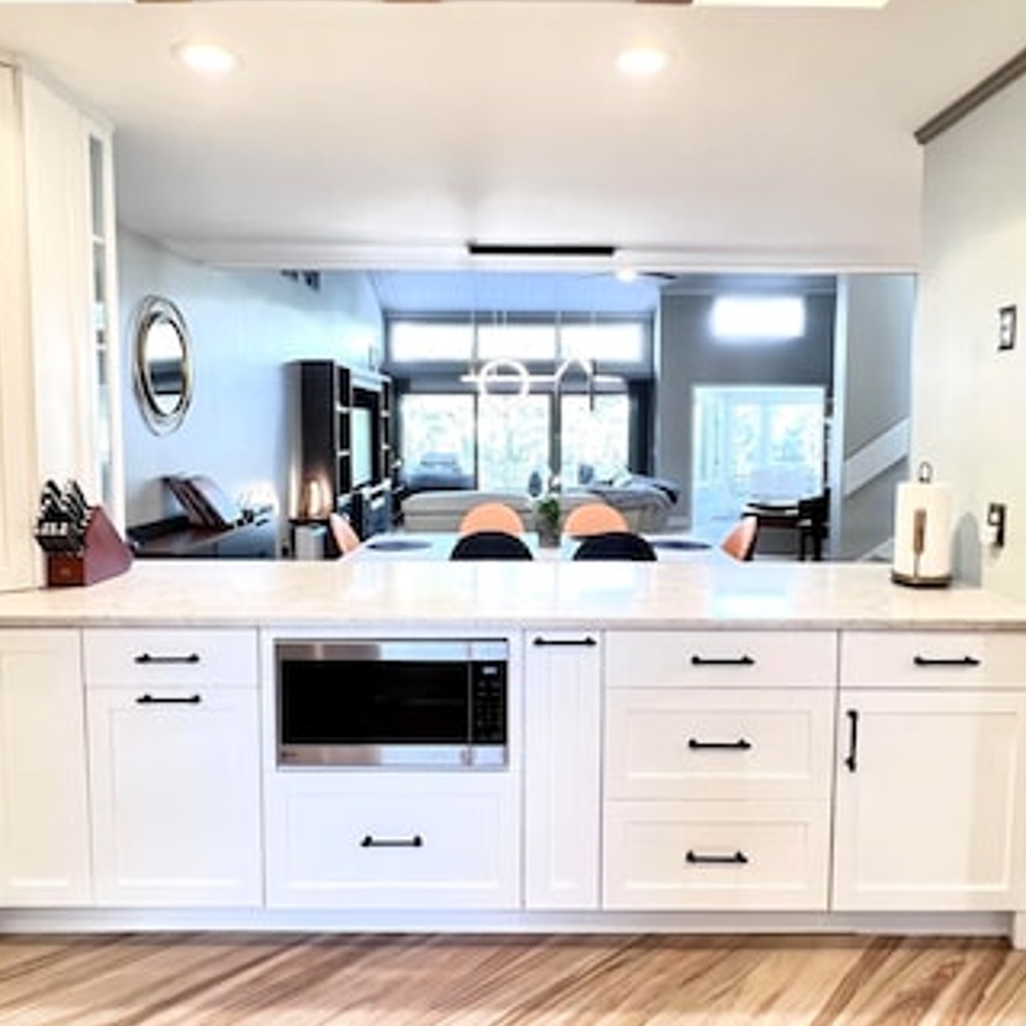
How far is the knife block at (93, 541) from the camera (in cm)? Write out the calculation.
Edge pixels: (43, 551), (133, 551)
True span ~ 26.3 cm
Apparent span = 133 - 43 = 90 px
Focal length ~ 830 px
Distance from the camera = focal length * true span / apparent span = 830 * 26.3 / 90 = 242.5 cm
